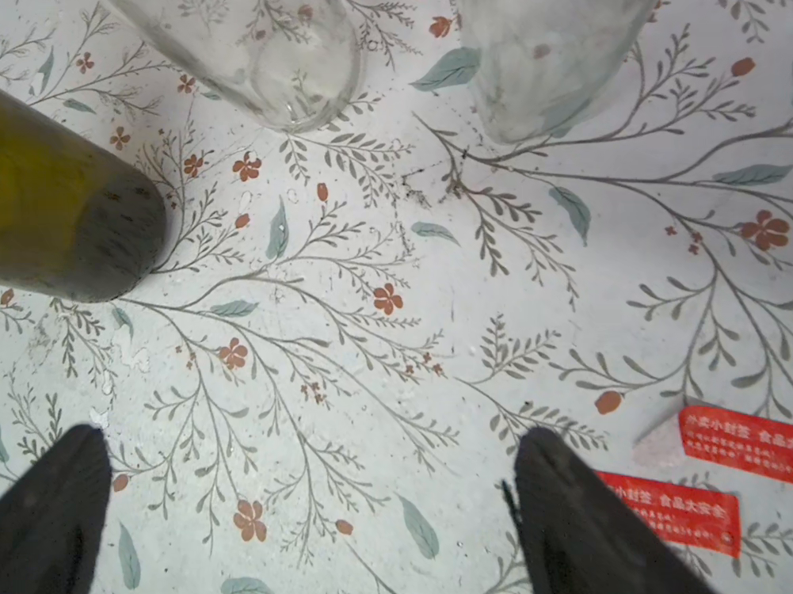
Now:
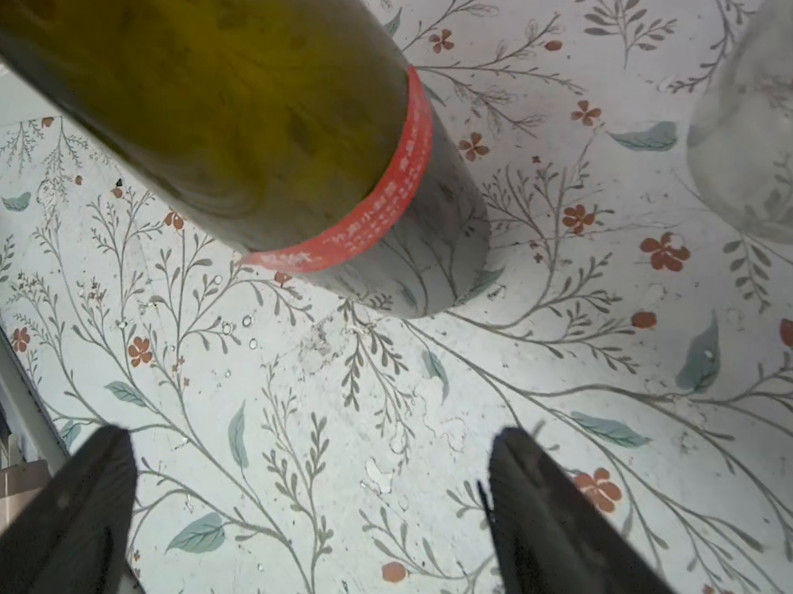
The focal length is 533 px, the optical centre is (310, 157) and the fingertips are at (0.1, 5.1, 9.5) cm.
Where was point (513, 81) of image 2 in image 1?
[137, 77]
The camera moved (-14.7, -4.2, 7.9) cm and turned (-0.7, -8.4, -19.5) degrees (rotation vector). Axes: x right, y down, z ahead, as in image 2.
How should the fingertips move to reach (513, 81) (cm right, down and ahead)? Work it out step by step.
Match in image 1: (137, 77)
Lens distortion: small
Corrected for the turn = (137, 77) rotated by (0.7, 8.4, 19.5) degrees = (254, 34)
Parallax in x = 254 - 513 = -259 px
Pixels from centre = 254 - 310 = -56 px
Depth = (focal length · move right - pixels from centre · move ahead) / parallax = (533 · (-14.7) - (-56) · 7.9) / (-259) = (-7835.1 - (-442.4)) / (-259) = -7392.7 / (-259) = 28.5 cm
Right of the camera ≈ 10.9 cm
Down from the camera ≈ -3.8 cm
Offset = (right, down, depth) - fingertips = (10.9, -3.8, 28.5) - (0.1, 5.1, 9.5) = (10.8, -8.9, 19.0) cm
If I closed now, would that point be between the fingertips? no
